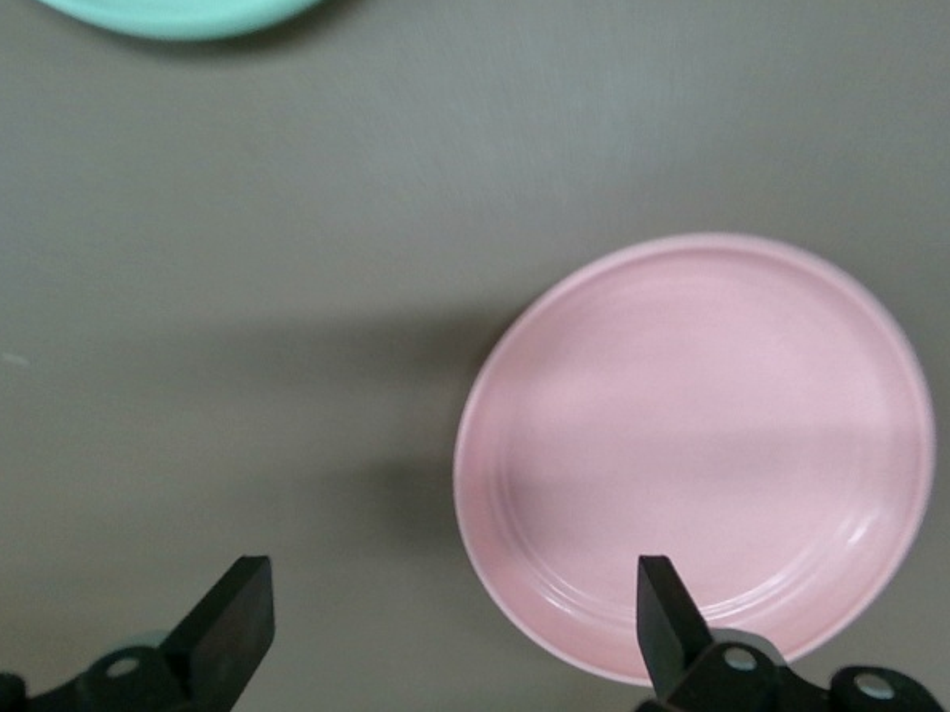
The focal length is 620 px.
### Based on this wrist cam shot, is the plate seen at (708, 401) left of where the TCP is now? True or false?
False.

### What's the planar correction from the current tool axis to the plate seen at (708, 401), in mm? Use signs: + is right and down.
(103, -24)

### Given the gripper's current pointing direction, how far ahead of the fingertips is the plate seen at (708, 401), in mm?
108

